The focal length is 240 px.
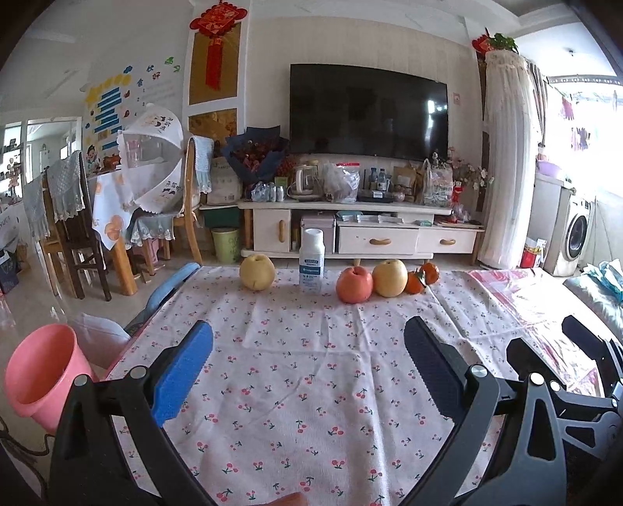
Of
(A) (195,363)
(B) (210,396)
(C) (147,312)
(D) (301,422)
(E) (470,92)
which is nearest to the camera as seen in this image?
(A) (195,363)

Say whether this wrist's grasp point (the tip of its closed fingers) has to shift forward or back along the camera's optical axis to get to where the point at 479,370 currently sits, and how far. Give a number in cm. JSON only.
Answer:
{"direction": "back", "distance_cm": 6.9}

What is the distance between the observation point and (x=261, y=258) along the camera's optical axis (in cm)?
51.3

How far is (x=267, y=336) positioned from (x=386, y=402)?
219 mm

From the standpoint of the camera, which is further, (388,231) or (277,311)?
(388,231)

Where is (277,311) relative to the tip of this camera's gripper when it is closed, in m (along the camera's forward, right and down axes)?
(0.318, -0.057, 0.076)

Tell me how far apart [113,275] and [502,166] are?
3060mm

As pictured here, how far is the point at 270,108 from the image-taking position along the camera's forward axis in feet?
4.88

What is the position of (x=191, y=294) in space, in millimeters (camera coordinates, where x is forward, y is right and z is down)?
(490, -263, 91)

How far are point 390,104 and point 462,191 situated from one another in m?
0.88

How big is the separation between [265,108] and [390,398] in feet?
5.91

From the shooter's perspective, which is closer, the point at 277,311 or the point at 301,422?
the point at 301,422

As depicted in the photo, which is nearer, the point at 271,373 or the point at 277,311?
the point at 271,373

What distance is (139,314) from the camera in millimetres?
685

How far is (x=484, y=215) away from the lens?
152.3cm

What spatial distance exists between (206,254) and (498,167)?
2.33m

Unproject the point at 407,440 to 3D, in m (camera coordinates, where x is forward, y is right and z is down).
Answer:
(0.198, 0.117, 0.218)

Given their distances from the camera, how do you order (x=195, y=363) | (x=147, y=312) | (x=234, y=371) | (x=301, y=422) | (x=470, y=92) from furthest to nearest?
1. (x=470, y=92)
2. (x=147, y=312)
3. (x=234, y=371)
4. (x=301, y=422)
5. (x=195, y=363)

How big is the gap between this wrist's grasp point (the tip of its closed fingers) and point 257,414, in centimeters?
20.7

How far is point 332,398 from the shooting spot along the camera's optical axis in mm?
268

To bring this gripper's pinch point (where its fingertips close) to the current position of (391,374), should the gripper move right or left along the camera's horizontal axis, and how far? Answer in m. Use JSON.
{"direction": "right", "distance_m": 0.123}

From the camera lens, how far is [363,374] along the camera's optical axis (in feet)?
0.99

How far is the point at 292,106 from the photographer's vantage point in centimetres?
144.4

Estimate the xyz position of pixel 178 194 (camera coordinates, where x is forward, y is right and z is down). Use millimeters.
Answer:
(1302, -808, -373)

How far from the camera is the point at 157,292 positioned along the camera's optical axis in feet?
1.51

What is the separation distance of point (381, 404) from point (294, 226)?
1.38 m

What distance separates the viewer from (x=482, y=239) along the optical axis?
59.81 inches
